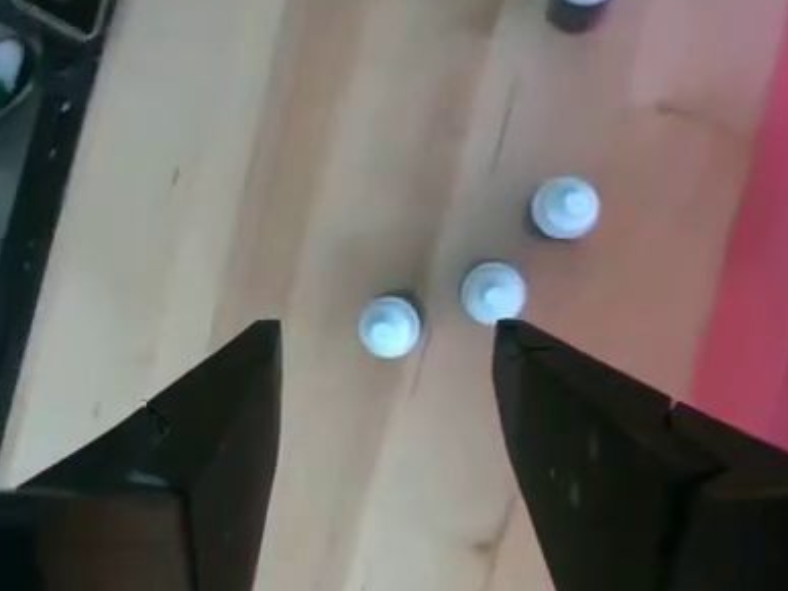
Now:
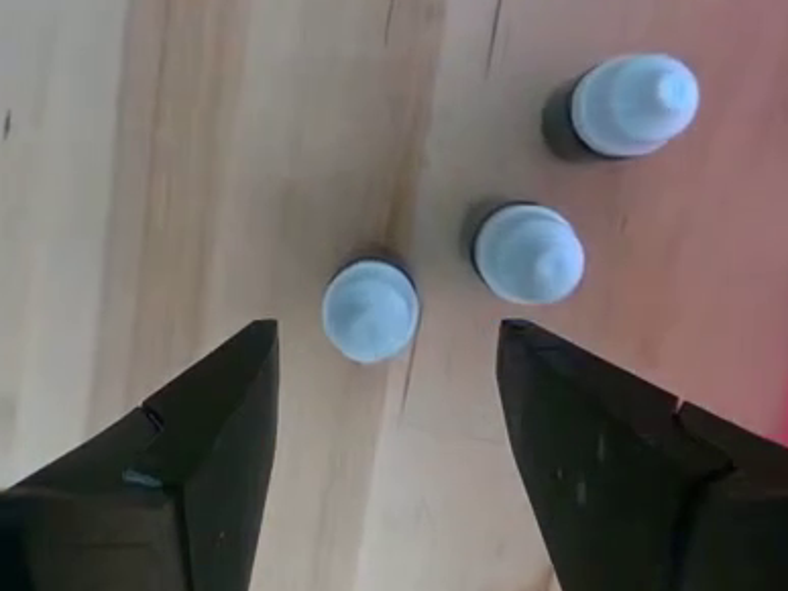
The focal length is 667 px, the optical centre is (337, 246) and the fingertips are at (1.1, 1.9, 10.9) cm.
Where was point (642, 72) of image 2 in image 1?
[571, 185]
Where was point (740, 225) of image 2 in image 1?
[649, 295]
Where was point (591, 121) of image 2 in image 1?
[542, 213]
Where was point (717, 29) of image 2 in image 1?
[648, 162]
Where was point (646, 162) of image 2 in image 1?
[579, 243]
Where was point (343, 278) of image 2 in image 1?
[374, 303]
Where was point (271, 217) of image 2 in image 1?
[337, 256]
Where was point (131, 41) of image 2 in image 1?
[261, 131]
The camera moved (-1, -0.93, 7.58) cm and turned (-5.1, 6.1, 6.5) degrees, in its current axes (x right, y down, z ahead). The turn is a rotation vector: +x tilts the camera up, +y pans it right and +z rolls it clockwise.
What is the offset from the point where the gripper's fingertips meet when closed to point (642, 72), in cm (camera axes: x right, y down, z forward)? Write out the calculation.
Same point in image 1: (571, 185)
Lens distortion: small
With the camera's turn undone = (571, 185) rotated by (5.1, -6.1, -6.5) degrees = (485, 105)
Parallax in x = 485 - 642 = -157 px
Pixels from centre = 485 - 337 = 148 px
Depth = (focal length * move right - pixels from centre * move ahead) / parallax = (667 * (-1) - 148 * 7.58) / (-157) = (-667 - 1121.84) / (-157) = -1788.84 / (-157) = 11.4 cm
Right of the camera = (x - centre x) * depth / focal length = (642 - 337) * 11.4 / 667 = 5.2 cm
Down from the camera = (y - centre y) * depth / focal length = (72 - 246) * 11.4 / 667 = -3.0 cm
From the fingertips = (right, down, depth) - fingertips = (5.2, -3.0, 11.4) - (1.1, 1.9, 10.9) = (4.1, -4.9, 0.5) cm
Between the fingers? no
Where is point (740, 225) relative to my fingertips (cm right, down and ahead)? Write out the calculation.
Same point in image 1: (649, 295)
Lens distortion: small
With the camera's turn undone = (649, 295) rotated by (5.1, -6.1, -6.5) degrees = (566, 205)
Parallax in x = 566 - 740 = -174 px
Pixels from centre = 566 - 337 = 229 px
Depth = (focal length * move right - pixels from centre * move ahead) / parallax = (667 * (-1) - 229 * 7.58) / (-174) = (-667 - 1735.82) / (-174) = -2402.82 / (-174) = 13.8 cm
Right of the camera = (x - centre x) * depth / focal length = (740 - 337) * 13.8 / 667 = 8.3 cm
Down from the camera = (y - centre y) * depth / focal length = (225 - 246) * 13.8 / 667 = -0.4 cm
From the fingertips = (right, down, depth) - fingertips = (8.3, -0.4, 13.8) - (1.1, 1.9, 10.9) = (7.2, -2.3, 2.9) cm
Between the fingers? no
